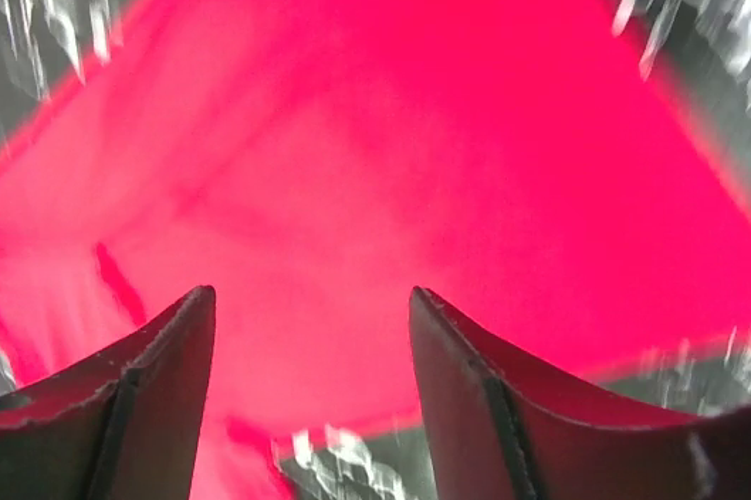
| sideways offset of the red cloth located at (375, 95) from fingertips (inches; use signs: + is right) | 1.3 |
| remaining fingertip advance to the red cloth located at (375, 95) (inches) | 6.5 |
